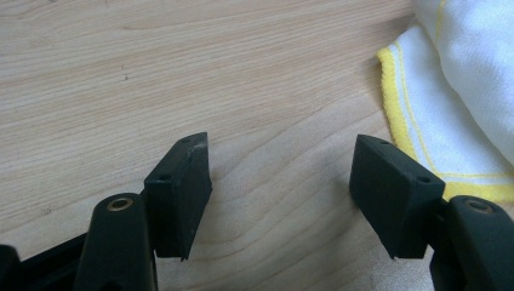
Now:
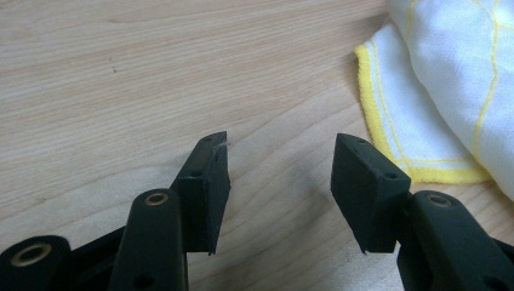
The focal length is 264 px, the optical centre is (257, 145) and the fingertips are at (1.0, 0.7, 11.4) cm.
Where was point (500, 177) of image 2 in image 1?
out of view
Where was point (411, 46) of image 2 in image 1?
[441, 48]
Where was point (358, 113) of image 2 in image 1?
[381, 121]
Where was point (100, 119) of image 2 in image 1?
[109, 127]
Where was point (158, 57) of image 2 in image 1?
[170, 64]
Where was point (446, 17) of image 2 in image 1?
[483, 15]
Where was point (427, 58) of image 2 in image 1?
[460, 61]
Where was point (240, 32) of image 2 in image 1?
[255, 37]
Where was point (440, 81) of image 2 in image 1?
[476, 86]
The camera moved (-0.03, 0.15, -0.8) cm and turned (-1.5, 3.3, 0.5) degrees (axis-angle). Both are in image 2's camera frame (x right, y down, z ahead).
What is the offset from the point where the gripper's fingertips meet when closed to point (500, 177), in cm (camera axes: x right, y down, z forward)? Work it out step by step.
Match in image 1: out of view, so can't triangulate
Depth ≈ 10.8 cm
Right of the camera ≈ 10.1 cm
Down from the camera ≈ 1.3 cm
From the fingertips = (right, down, depth) - fingertips = (10.1, 1.3, 10.8) - (1.0, 0.7, 11.4) = (9.1, 0.6, -0.6) cm
Would the fingertips close on that exact spot? no
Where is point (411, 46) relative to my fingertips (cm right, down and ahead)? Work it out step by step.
Match in image 1: (441, 48)
Lens distortion: small
With the camera's turn undone = (441, 48) rotated by (1.5, -3.3, -0.5) degrees = (420, 42)
Shift in x = 420 - 411 = 9 px, too small to triangulate
Depth ≈ 12.9 cm
Right of the camera = (x - centre x) * depth / focal length = (411 - 257) * 12.9 / 264 = 7.5 cm
Down from the camera = (y - centre y) * depth / focal length = (46 - 145) * 12.9 / 264 = -4.8 cm
From the fingertips = (right, down, depth) - fingertips = (7.5, -4.8, 12.9) - (1.0, 0.7, 11.4) = (6.5, -5.5, 1.5) cm
Would the fingertips close on that exact spot? no
